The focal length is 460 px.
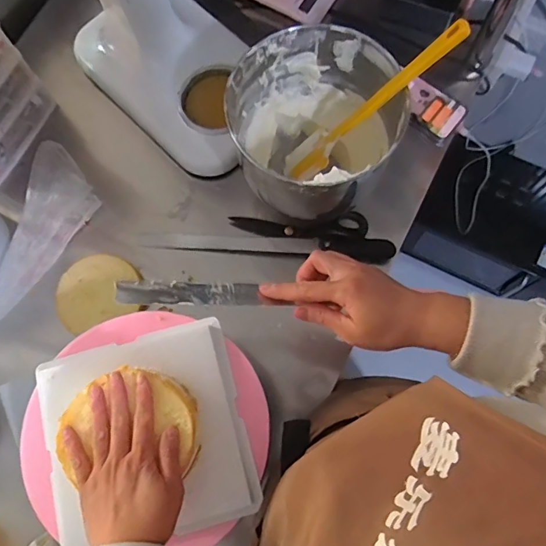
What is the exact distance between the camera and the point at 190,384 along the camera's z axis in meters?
0.54

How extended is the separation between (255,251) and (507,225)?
84.1 cm

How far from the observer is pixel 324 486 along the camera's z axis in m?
0.34

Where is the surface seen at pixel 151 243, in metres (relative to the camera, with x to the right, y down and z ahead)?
(-0.191, -0.046, 0.723)

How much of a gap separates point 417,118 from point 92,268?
573 mm

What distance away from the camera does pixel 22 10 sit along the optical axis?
89.6 cm

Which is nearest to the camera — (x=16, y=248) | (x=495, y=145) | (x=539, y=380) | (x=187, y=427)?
(x=539, y=380)

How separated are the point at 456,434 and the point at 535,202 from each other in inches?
50.61

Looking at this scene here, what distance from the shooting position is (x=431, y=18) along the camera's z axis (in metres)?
0.79

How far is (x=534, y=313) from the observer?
40.6 centimetres

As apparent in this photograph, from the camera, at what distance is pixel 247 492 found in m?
0.50

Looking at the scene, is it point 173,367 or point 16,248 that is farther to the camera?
point 16,248

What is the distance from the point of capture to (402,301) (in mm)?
422

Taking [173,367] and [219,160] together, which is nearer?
[173,367]

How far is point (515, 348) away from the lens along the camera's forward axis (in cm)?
40.2

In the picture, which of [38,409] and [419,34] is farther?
[419,34]

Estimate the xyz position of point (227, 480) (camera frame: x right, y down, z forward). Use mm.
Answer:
(-51, 237, 512)

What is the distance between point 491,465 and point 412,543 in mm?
69

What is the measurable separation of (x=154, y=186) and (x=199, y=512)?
1.09 m

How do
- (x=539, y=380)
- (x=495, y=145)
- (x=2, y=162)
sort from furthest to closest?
(x=495, y=145)
(x=2, y=162)
(x=539, y=380)

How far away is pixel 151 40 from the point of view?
28.24 inches

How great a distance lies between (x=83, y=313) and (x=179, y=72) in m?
0.42

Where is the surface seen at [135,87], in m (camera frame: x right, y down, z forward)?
(-0.227, -0.305, 0.769)
